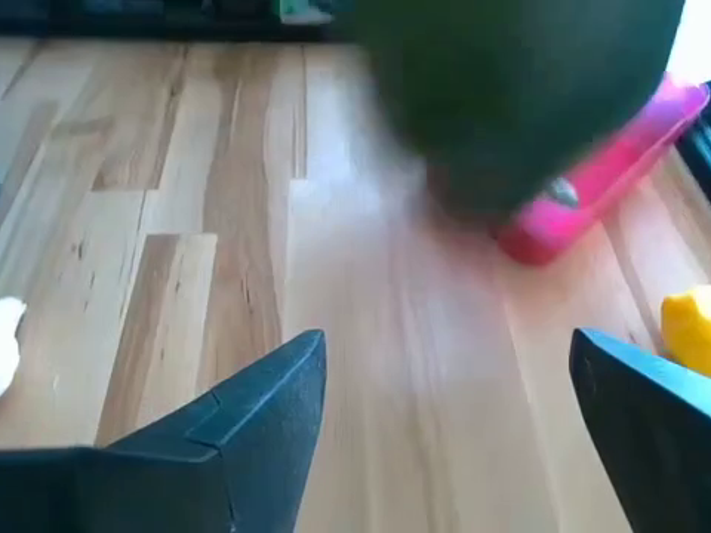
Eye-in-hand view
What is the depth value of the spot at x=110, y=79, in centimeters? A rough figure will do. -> 42
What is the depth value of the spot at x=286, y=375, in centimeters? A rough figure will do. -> 8
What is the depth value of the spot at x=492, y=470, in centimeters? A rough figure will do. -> 24
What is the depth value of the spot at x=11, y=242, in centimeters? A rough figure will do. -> 32
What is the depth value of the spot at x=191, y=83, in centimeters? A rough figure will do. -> 41
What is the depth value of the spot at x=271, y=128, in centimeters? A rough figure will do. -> 38
